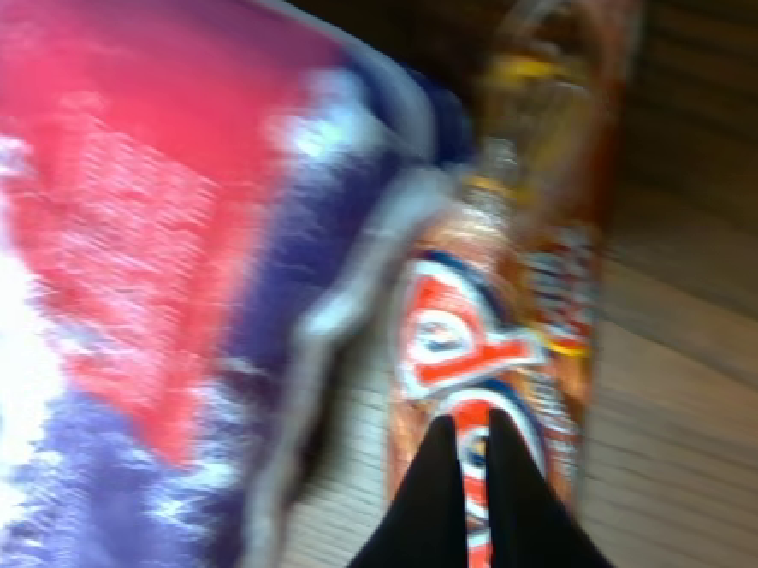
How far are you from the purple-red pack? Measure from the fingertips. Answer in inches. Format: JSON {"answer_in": 2.5}
